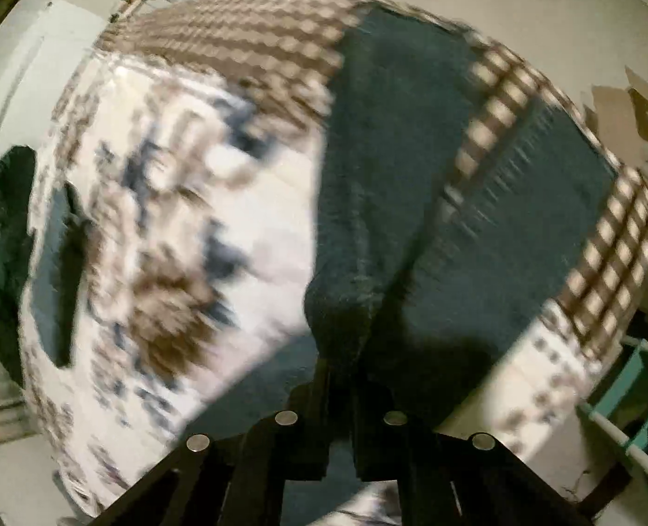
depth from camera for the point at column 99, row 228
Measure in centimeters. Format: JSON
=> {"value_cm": 22.6}
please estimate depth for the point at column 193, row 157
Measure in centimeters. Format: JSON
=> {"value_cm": 18.3}
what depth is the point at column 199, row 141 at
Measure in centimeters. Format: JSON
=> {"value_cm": 18.3}
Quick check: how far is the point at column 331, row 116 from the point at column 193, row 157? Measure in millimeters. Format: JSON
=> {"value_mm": 103}
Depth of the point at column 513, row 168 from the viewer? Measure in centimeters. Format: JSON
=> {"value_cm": 12.8}
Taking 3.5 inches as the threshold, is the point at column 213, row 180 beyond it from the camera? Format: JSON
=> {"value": true}
